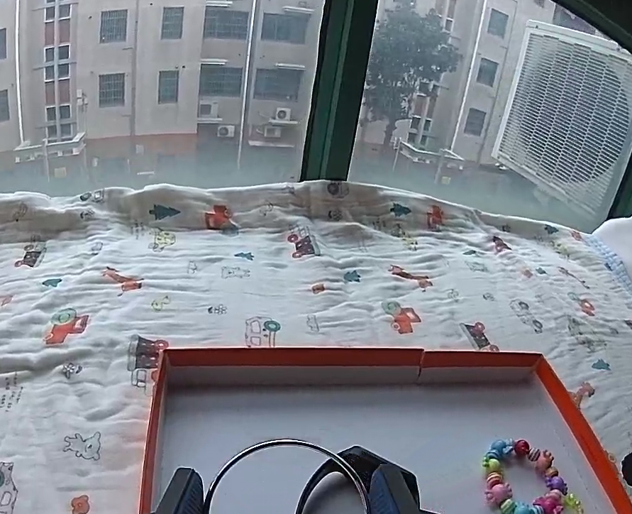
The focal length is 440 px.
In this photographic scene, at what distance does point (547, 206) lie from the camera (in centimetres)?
68.0

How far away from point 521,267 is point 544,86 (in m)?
0.29

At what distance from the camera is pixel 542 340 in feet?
1.31

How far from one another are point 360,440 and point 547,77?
59.6 cm

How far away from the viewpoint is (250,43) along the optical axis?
44.6 centimetres

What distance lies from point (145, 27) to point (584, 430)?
55.1 cm

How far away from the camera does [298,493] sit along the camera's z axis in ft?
0.71

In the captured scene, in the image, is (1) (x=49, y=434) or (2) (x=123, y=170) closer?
(1) (x=49, y=434)

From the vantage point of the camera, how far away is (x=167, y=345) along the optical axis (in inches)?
12.04

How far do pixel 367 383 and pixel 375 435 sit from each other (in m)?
0.05

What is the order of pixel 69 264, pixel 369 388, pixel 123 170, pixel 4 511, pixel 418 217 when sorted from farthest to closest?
pixel 418 217, pixel 123 170, pixel 69 264, pixel 369 388, pixel 4 511

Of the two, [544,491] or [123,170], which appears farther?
[123,170]

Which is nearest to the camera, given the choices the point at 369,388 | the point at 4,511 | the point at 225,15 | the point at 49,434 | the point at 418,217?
the point at 4,511

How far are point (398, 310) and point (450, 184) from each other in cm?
29.1

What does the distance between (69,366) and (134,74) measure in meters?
0.32

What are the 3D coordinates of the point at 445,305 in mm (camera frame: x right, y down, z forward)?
(127, 44, 415)

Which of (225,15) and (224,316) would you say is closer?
(224,316)

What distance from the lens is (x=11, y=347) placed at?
0.27m

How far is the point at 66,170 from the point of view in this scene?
447 millimetres

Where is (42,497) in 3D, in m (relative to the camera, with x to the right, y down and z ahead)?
(-0.155, 0.127, 0.182)

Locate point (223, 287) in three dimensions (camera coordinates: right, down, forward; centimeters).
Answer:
(-8.2, 2.6, 38.2)

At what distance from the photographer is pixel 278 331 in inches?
13.45

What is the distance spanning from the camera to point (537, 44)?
1.721 ft
